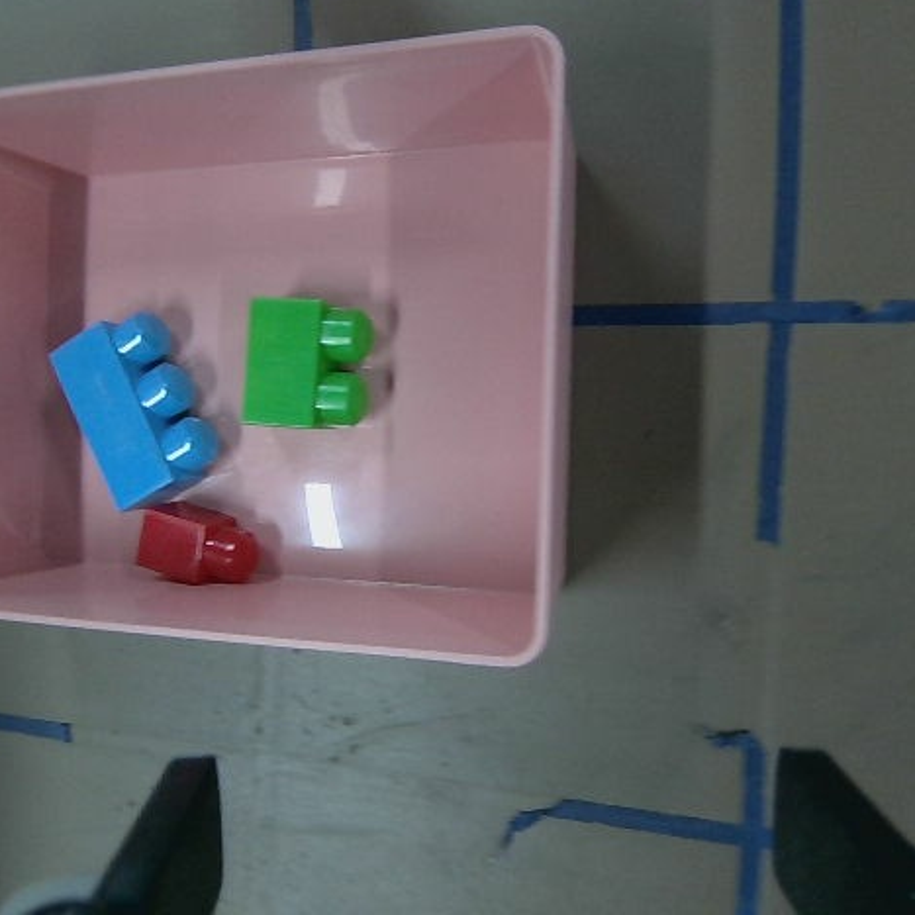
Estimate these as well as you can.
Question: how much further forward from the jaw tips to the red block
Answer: Approximately 30.2 centimetres

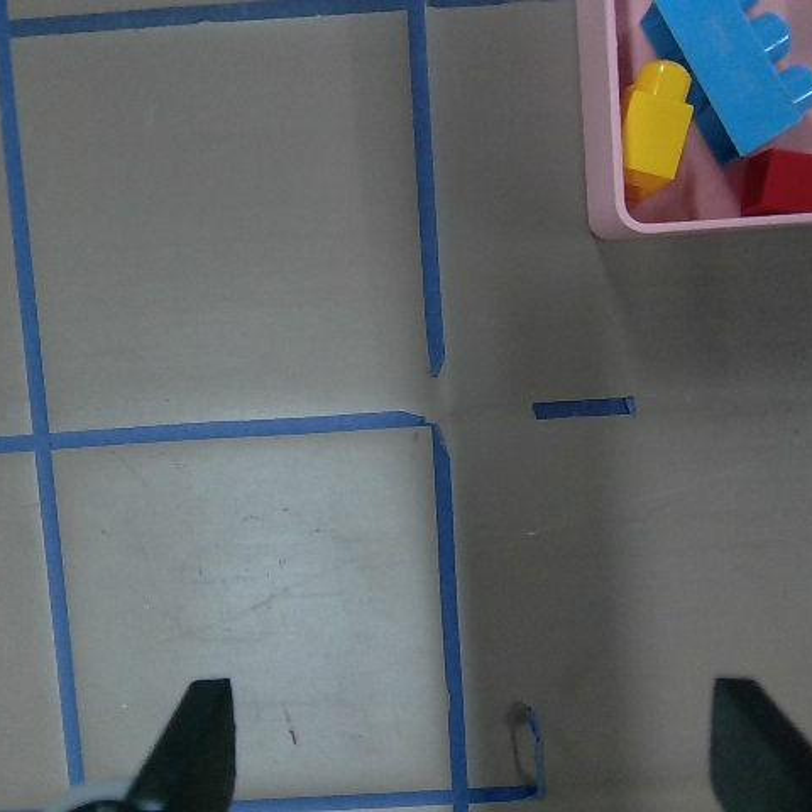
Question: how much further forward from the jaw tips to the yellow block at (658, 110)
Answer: Approximately 28.0 centimetres

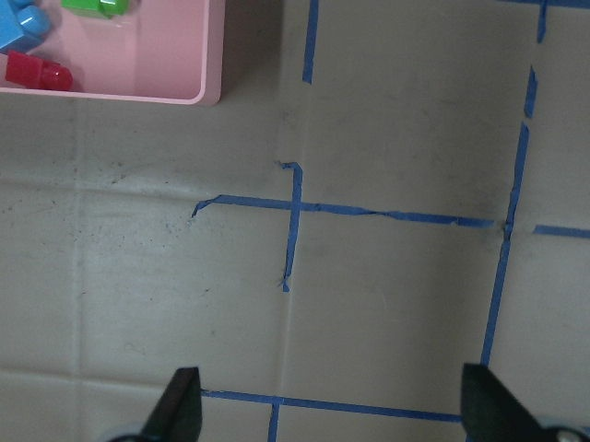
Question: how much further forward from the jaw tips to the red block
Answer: Approximately 29.8 centimetres

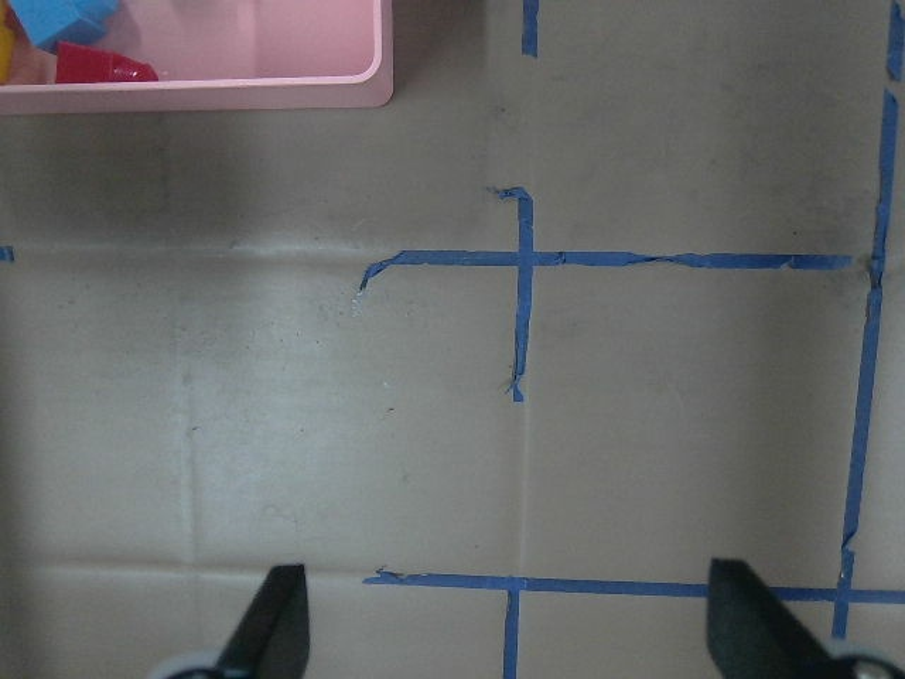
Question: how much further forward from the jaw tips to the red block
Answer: Approximately 28.7 centimetres

